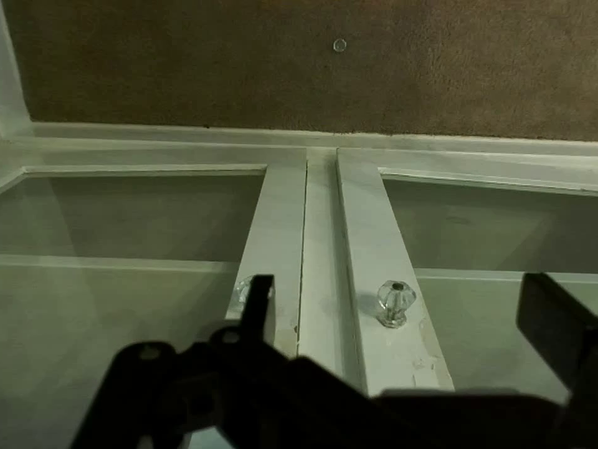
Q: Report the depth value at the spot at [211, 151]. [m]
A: About 0.756 m.
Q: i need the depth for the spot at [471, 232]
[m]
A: 0.778 m or so.
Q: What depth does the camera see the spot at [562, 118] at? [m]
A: The camera is 0.809 m from the spot at [562, 118].
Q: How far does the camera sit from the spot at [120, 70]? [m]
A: Maybe 0.801 m.
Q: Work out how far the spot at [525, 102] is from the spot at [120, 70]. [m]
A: Close to 0.710 m.
